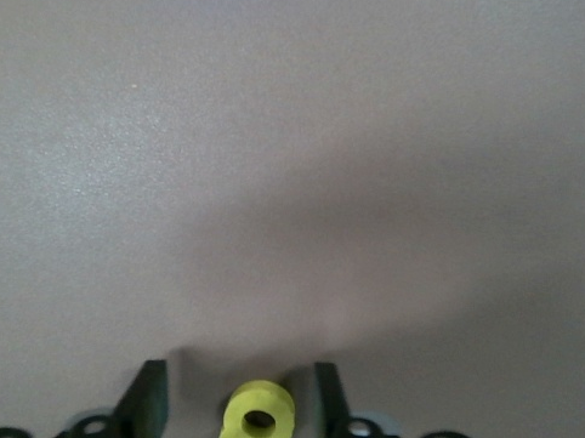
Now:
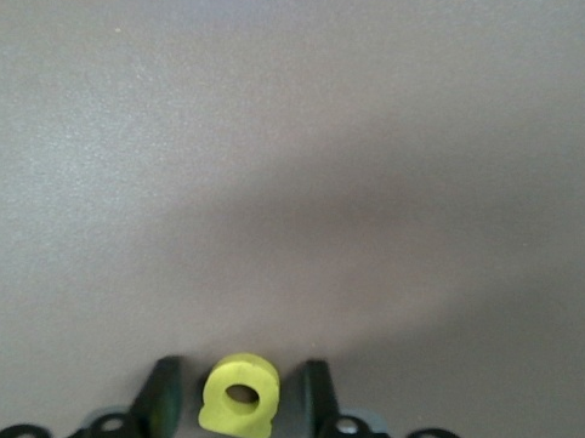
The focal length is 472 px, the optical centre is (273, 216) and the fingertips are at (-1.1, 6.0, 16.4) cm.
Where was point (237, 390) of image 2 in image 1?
[255, 415]
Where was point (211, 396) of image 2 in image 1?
[231, 421]
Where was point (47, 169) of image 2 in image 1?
[55, 174]
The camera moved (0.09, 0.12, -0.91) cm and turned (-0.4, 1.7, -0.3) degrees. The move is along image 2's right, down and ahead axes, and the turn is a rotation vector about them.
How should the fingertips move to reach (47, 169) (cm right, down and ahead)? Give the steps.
Match in image 1: (55, 174)
Lens distortion: small
Without the rotation = (55, 174) rotated by (0.4, -1.7, 0.3) degrees = (38, 169)
Disparity in x = 38 − 47 = -9 px, too small to triangulate
Depth ≈ 15.3 cm
Right of the camera = (x − centre x) × depth / focal length = (47 − 273) × 15.3 / 472 = -7.3 cm
Down from the camera = (y − centre y) × depth / focal length = (169 − 216) × 15.3 / 472 = -1.5 cm
Offset = (right, down, depth) − fingertips = (-7.3, -1.5, 15.3) − (-1.1, 6.0, 16.4) = (-6.2, -7.5, -1.1) cm
Would closing now pinch that exact spot? no
